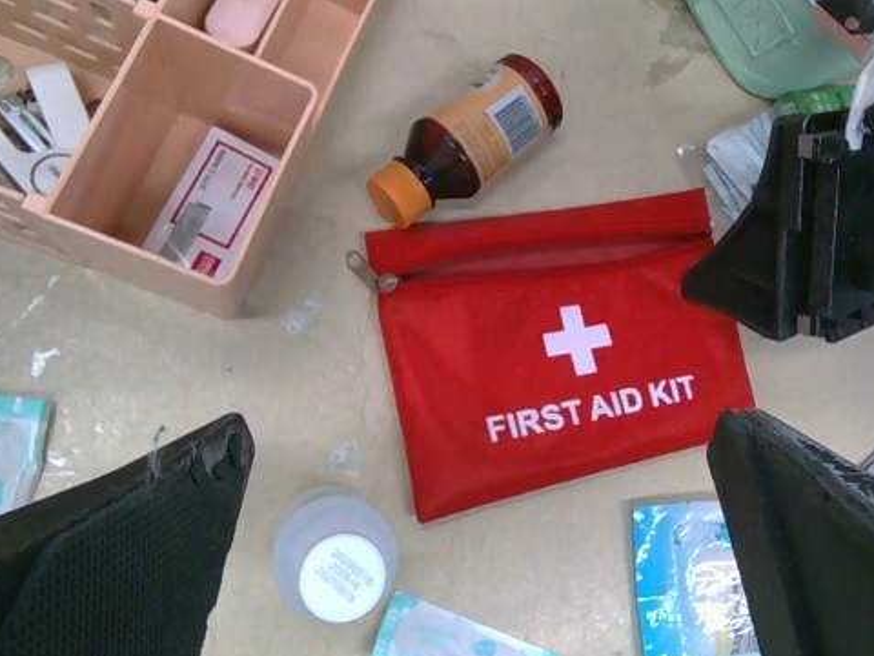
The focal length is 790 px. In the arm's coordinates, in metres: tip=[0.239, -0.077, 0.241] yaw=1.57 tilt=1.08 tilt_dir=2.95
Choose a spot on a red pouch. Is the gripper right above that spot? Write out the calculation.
Red pouch: pixel (567, 372)
Going straight down, the gripper lands at: (355, 455)
Error right in the image: about 0.099 m
Error up in the image: about 0.041 m
Image right, in the arm's axes = (cos(yaw), sin(yaw)) = (cos(1.57), sin(1.57)) = (0.001, 1.000)
Image up, in the arm's axes = (-sin(yaw), cos(yaw)) = (-1.000, 0.001)
Move = error right * image right + error up * image up = 0.099 * (0.001, 1.000) + 0.041 * (-1.000, 0.001) = (-0.041, 0.099) m
New position = tip + move = (0.239, -0.077) + (-0.041, 0.099) = (0.198, 0.022) m
Length of the move = sqrt((-0.041)^2 + 0.099^2) = 0.107 m
Lined up (within 0.02 m)? 0.107 >= 0.02, so no
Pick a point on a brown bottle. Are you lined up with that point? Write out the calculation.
Brown bottle: pixel (501, 117)
Going straight down, the gripper lands at: (355, 455)
Error right in the image: about 0.054 m
Error up in the image: about 0.153 m
Image right, in the arm's axes = (cos(yaw), sin(yaw)) = (cos(1.57), sin(1.57)) = (0.001, 1.000)
Image up, in the arm's axes = (-sin(yaw), cos(yaw)) = (-1.000, 0.001)
Move = error right * image right + error up * image up = 0.054 * (0.001, 1.000) + 0.153 * (-1.000, 0.001) = (-0.153, 0.054) m
New position = tip + move = (0.239, -0.077) + (-0.153, 0.054) = (0.086, -0.023) m
Length of the move = sqrt((-0.153)^2 + 0.054^2) = 0.162 m
Lined up (within 0.02 m)? 0.162 >= 0.02, so no
